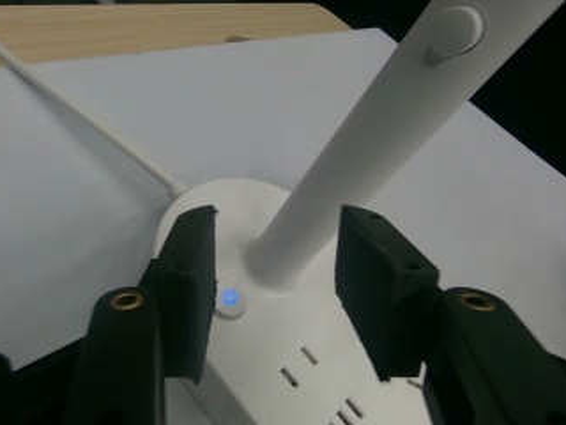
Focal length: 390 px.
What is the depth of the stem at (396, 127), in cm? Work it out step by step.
Physical size ~ 2.1 cm
Edges: (362, 95), (418, 149)
Size in the image = sqrt((418 - 362)**2 + (149 - 95)**2) = 78 px
Distance from the camera = focal length * physical size / size in the image = 390 * 2.1 / 78 = 10.5 cm
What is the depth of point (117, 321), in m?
0.06
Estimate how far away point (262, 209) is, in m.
0.18
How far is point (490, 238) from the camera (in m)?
0.31
